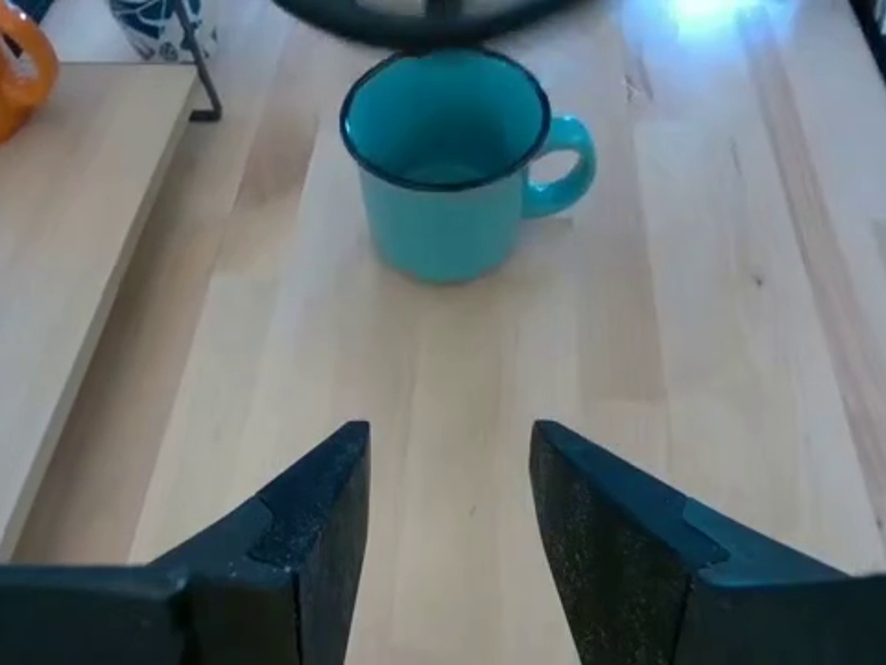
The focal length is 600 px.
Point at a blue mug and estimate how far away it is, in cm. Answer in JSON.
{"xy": [451, 126], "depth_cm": 38.2}
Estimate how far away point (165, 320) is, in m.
0.377
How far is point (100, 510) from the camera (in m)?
0.318
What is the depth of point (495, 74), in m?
0.342
